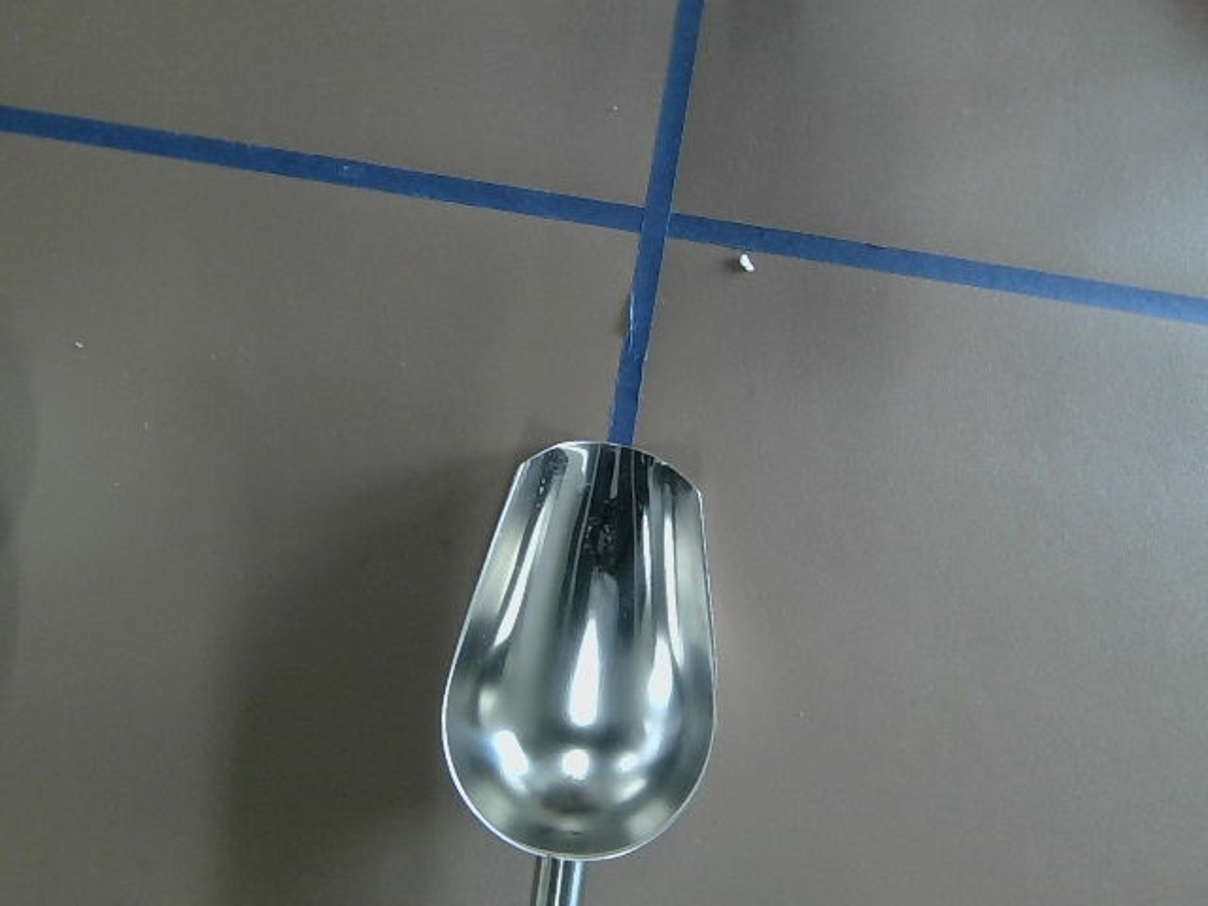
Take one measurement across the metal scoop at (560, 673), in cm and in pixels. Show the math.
Physical span ~ 9.8 cm
Edge pixels: (450, 673), (714, 673)
Span in the image = 714 - 450 = 264 px
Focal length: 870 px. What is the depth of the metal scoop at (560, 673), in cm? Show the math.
Depth = focal length * physical span / span in the image = 870 * 9.8 / 264 = 32.3 cm
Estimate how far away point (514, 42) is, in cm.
34.4
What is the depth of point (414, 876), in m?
0.350
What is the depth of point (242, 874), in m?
0.347
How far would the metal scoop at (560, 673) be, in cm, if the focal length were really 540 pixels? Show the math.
Depth = focal length * physical span / span in the image = 540 * 9.8 / 264 = 20.0 cm
